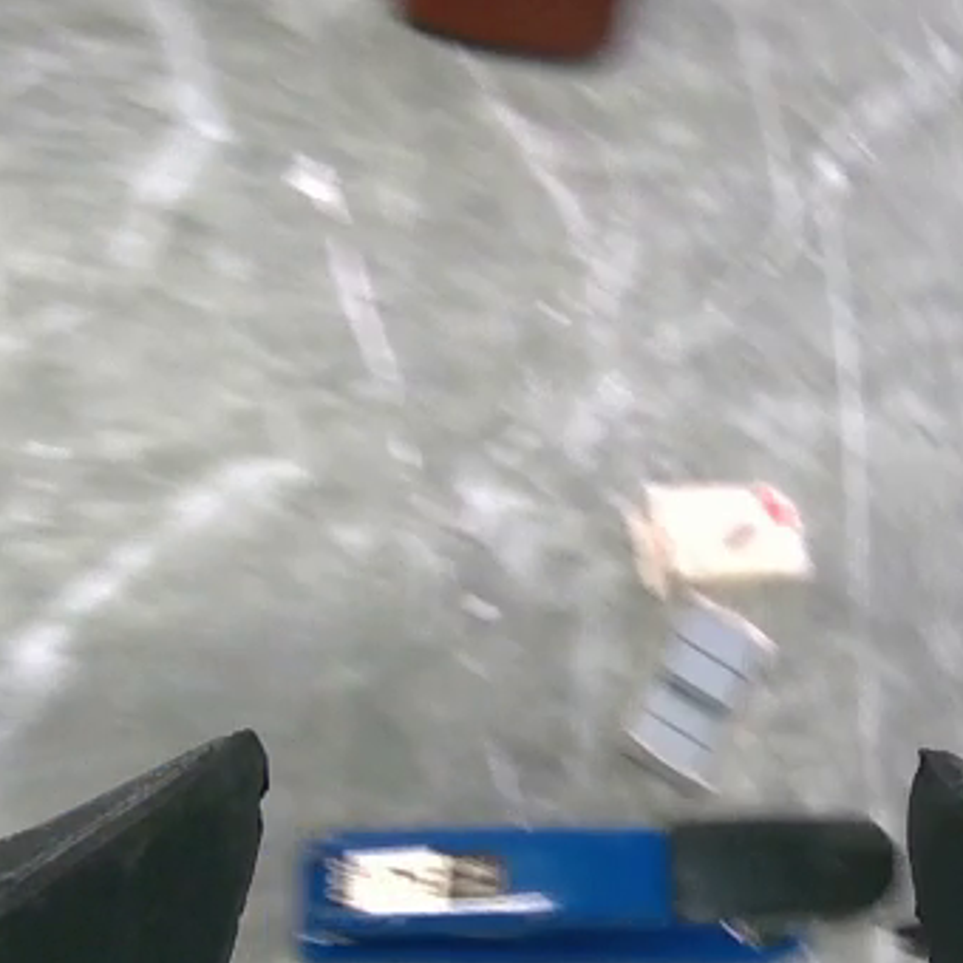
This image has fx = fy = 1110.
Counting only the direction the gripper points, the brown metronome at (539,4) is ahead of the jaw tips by 0.369m.
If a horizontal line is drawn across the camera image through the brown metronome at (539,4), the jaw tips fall below it.
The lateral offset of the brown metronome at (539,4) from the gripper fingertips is 0.033m to the left.
